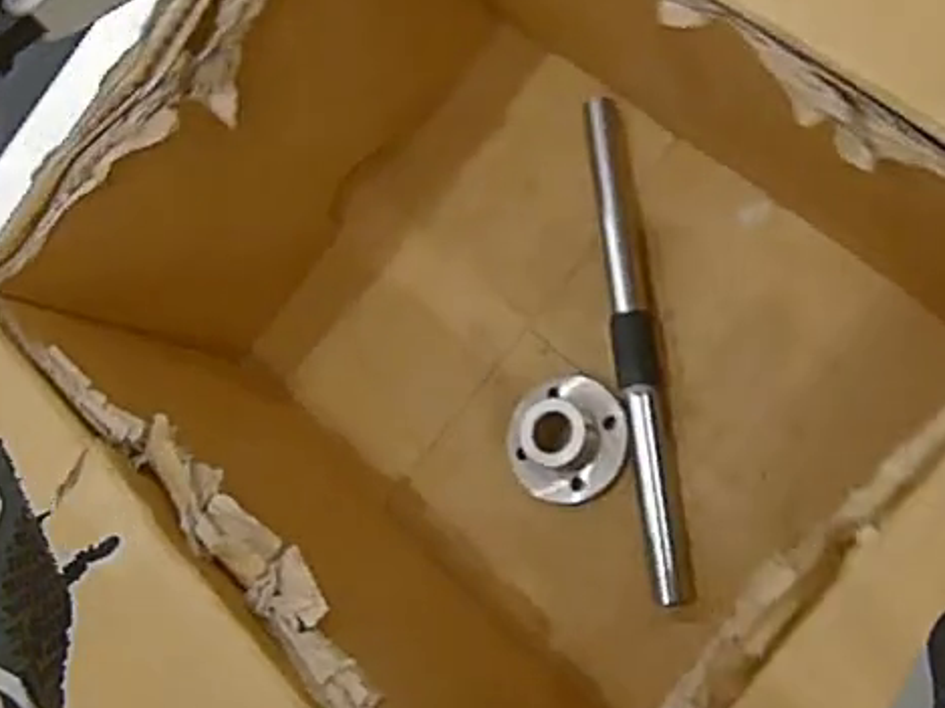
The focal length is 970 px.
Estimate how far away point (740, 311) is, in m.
0.41
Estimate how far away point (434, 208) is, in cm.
47.9
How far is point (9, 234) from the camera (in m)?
0.37
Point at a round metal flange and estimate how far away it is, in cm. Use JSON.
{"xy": [565, 434], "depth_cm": 42.6}
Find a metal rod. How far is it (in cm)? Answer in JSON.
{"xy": [627, 301], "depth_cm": 41.4}
